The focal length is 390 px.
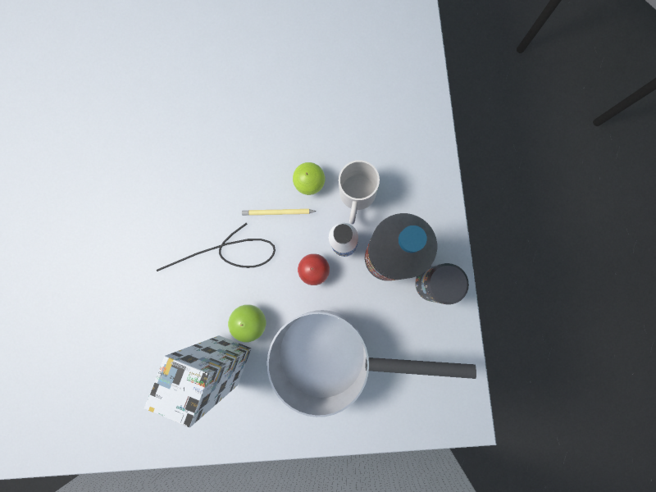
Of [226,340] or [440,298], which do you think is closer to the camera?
[440,298]

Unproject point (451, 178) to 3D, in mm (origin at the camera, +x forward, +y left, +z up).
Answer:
(753, -241, 132)

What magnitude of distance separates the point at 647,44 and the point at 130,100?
1723 mm

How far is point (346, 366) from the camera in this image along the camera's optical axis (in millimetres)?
725

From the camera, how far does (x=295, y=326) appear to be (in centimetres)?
73.8

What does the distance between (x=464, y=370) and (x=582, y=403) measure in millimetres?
987

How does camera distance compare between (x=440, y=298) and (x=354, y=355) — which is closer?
(x=440, y=298)

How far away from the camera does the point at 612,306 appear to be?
1306mm

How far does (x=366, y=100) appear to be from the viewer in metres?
0.780

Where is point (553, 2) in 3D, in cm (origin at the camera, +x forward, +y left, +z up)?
(116.9, -68.2, 73.7)

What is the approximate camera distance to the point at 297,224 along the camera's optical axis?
0.762 meters

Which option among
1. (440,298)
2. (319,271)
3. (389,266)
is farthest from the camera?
(319,271)

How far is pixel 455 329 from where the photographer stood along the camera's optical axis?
724mm

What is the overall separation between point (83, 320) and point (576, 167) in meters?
1.548

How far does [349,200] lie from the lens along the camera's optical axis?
0.692 m

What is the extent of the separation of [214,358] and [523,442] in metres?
1.171

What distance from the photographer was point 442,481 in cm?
96.3

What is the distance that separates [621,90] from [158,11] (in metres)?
1.517

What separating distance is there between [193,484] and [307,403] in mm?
640

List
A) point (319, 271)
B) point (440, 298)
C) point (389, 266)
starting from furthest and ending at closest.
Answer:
point (319, 271) → point (440, 298) → point (389, 266)

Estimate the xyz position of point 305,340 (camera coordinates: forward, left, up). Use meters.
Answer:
(0.734, 0.043, -0.180)

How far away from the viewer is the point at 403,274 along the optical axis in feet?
1.641
